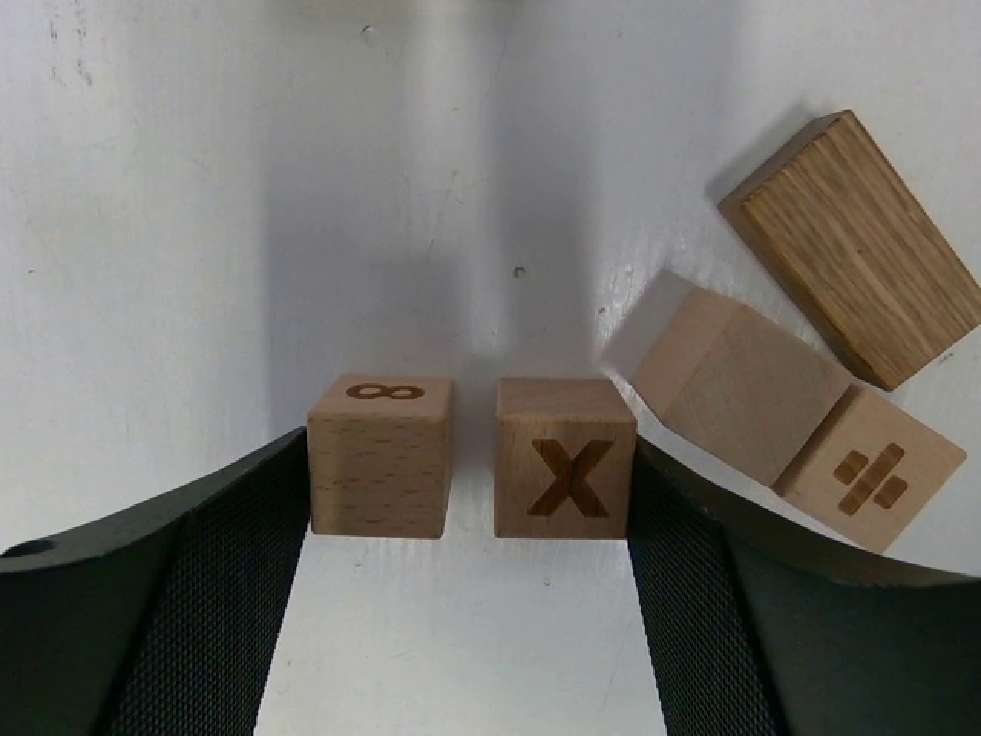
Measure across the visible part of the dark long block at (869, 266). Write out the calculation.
Actual span ≈ 6.1 cm
Endpoints: (778, 152), (940, 355)
Apparent span = √((940 − 778)² + (355 − 152)²) = 260 px
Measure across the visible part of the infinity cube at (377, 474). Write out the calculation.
Actual span ≈ 3.9 cm
Endpoints: (375, 535), (381, 376)
Apparent span = √((381 − 375)² + (535 − 376)²) = 159 px
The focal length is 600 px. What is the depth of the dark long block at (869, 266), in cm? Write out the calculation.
Depth = focal length × actual span ÷ apparent span = 600 × 6.1 ÷ 260 = 14.1 cm
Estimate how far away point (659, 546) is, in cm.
11.4
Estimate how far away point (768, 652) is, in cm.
6.9
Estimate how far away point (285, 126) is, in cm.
13.9
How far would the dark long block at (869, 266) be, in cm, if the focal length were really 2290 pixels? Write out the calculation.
Depth = focal length × actual span ÷ apparent span = 2290 × 6.1 ÷ 260 = 53.7 cm
